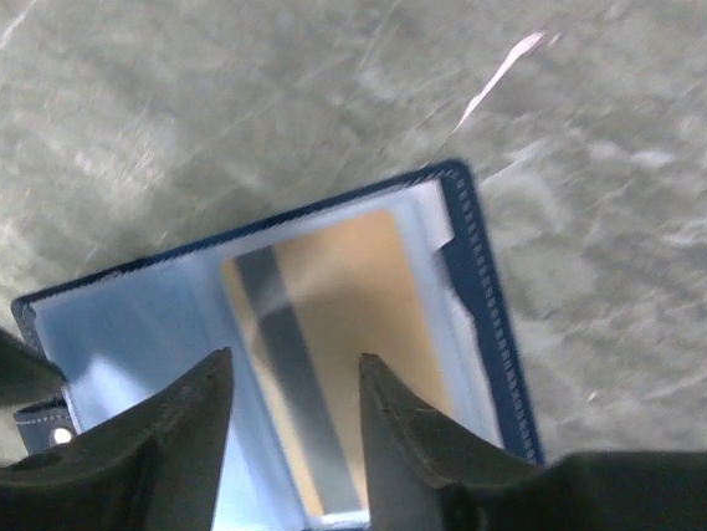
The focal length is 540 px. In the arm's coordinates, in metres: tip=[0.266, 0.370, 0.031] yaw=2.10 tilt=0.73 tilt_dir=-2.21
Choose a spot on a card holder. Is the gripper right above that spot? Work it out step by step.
Card holder: pixel (357, 276)
Spot straight below the gripper: (314, 345)
Error right in the image ≈ 0.013 m
Error up in the image ≈ 0.022 m
Image right, in the arm's axes = (cos(yaw), sin(yaw)) = (cos(2.10), sin(2.10)) = (-0.505, 0.863)
Image up, in the arm's axes = (-sin(yaw), cos(yaw)) = (-0.863, -0.505)
Move = error right * image right + error up * image up = 0.013 * (-0.505, 0.863) + 0.022 * (-0.863, -0.505) = (-0.026, 0.000) m
New position = tip + move = (0.266, 0.370) + (-0.026, 0.000) = (0.240, 0.370) m
Distance to move = sqrt((-0.026)^2 + 0.000^2) = 0.026 m
Lined up (within 0.02 m)? 0.026 >= 0.02, so no
